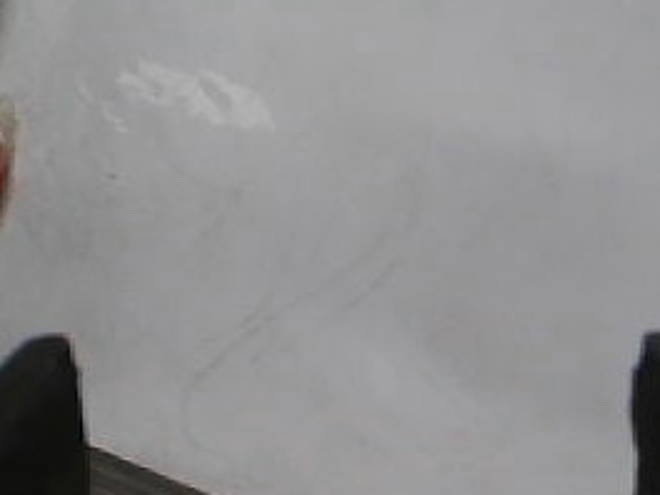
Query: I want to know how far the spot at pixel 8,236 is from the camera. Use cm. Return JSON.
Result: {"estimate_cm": 34.3}
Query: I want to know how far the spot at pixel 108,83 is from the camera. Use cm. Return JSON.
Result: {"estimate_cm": 32.5}
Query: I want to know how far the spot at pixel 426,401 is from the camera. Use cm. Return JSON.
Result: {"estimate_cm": 29.2}
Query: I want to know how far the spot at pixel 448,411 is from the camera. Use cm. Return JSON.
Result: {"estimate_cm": 29.0}
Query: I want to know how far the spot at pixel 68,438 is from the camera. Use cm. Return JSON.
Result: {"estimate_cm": 10.8}
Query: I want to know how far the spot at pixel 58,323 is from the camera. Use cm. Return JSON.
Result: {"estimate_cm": 33.7}
